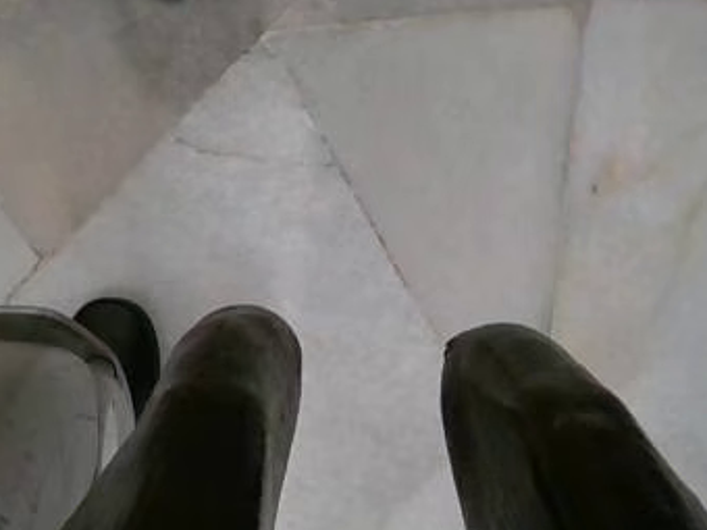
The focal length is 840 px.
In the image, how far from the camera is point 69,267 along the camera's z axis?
0.614 m

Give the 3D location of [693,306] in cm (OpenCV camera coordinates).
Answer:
(27.0, 3.4, 68.9)

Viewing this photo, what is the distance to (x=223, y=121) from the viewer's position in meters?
0.625

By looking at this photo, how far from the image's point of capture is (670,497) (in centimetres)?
6.6

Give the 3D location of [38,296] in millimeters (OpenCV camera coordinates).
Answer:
(-235, 23, 611)

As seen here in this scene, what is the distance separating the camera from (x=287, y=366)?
0.315 ft

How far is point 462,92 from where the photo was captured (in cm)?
65.0

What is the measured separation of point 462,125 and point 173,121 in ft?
0.713

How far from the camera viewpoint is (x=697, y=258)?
68.7 centimetres

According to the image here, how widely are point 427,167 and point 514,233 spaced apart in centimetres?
8.6

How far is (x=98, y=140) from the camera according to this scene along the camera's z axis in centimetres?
61.4

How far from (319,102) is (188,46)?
4.12 inches

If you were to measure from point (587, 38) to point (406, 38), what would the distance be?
5.55 inches

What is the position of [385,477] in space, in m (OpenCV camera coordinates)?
(0.023, 0.165, 0.648)

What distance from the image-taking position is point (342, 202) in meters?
0.639

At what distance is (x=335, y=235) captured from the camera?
63.9cm

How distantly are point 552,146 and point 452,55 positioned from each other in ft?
0.342

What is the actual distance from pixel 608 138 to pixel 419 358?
0.225 meters
